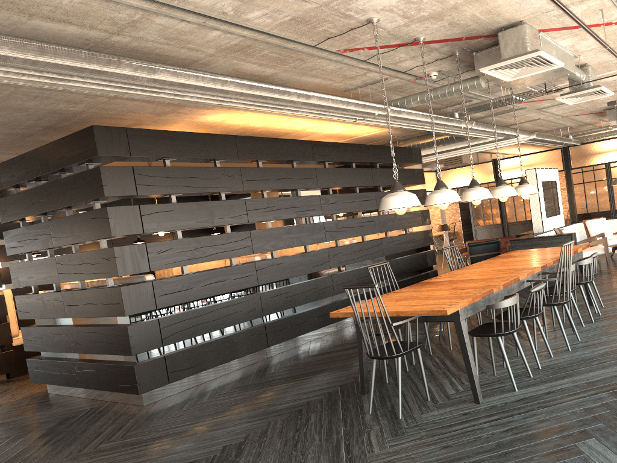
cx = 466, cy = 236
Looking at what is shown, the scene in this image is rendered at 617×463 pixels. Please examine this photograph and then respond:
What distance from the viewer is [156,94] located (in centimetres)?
400

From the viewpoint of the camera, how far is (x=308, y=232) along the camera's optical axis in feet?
22.5

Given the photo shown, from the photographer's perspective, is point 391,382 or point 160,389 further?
point 160,389

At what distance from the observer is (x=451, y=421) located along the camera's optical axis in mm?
3568

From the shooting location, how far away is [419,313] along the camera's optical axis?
145 inches

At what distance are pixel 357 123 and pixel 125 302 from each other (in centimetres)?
436

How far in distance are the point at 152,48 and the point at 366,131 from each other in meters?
4.97

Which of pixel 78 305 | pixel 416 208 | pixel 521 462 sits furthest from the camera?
pixel 416 208

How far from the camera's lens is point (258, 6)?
11.7 ft

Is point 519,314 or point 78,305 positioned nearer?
point 519,314

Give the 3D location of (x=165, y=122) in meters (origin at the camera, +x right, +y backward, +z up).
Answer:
(-3.83, -6.35, 1.45)

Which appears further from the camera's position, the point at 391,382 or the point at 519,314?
the point at 391,382

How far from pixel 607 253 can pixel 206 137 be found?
6624 mm

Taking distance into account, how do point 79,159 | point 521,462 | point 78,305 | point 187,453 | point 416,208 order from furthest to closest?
point 416,208
point 78,305
point 79,159
point 187,453
point 521,462

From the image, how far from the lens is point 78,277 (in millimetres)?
5169

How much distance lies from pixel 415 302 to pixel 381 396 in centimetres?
92

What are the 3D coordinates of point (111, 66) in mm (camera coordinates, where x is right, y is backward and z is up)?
(-2330, -3273, 1109)

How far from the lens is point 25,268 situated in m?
5.76

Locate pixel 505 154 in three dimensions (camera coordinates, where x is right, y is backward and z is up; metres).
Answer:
(1.25, -16.45, 2.69)

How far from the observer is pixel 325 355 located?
590 cm

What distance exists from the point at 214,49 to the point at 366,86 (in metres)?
1.96

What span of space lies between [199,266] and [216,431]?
3.69m

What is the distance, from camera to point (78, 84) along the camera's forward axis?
3.53m
